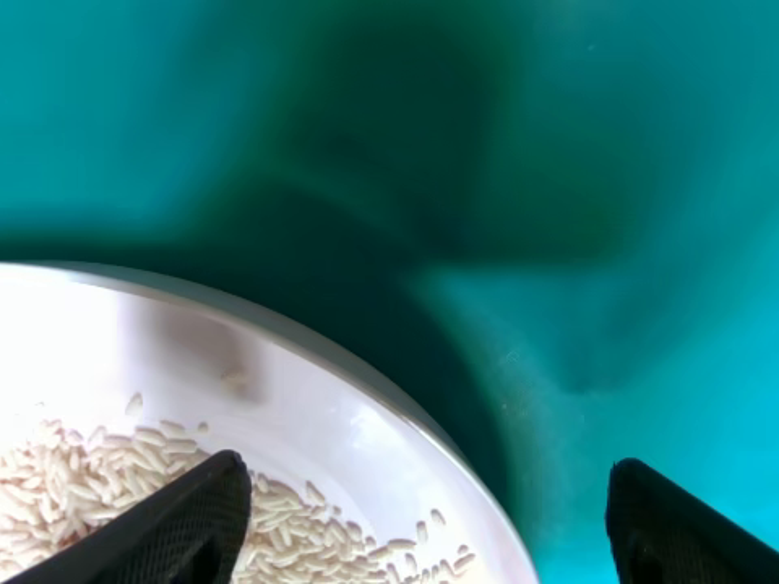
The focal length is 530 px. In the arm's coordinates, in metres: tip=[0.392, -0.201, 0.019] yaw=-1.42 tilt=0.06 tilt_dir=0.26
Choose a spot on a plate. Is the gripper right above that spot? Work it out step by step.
Plate: at (154, 373)
Spot straight below the gripper: (425, 434)
Error right in the image ≈ -0.054 m
Error up in the image ≈ 0.013 m
Image right, in the arm's axes = (cos(yaw), sin(yaw)) = (cos(-1.42), sin(-1.42)) = (0.150, -0.989)
Image up, in the arm's axes = (-sin(yaw), cos(yaw)) = (0.989, 0.150)
Move = error right × image right + error up × image up = -0.054 × (0.150, -0.989) + 0.013 × (0.989, 0.150) = (0.005, 0.055) m
New position = tip + move = (0.392, -0.201) + (0.005, 0.055) = (0.397, -0.146) m
Length of the move = √(0.005² + 0.055²) = 0.055 m
Lined up (within 0.02 m)? 0.055 ≥ 0.02, so no
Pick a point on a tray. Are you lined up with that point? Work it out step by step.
Tray: at (721, 244)
Spot straight below the gripper: (425, 434)
Error right in the image ≈ 0.055 m
Error up in the image ≈ 0.039 m
Image right, in the arm's axes = (cos(yaw), sin(yaw)) = (cos(-1.42), sin(-1.42)) = (0.150, -0.989)
Image up, in the arm's axes = (-sin(yaw), cos(yaw)) = (0.989, 0.150)
Move = error right × image right + error up × image up = 0.055 × (0.150, -0.989) + 0.039 × (0.989, 0.150) = (0.047, -0.049) m
New position = tip + move = (0.392, -0.201) + (0.047, -0.049) = (0.439, -0.250) m
Length of the move = √(0.047² + (-0.049)²) = 0.068 m
Lined up (within 0.02 m)? 0.068 ≥ 0.02, so no
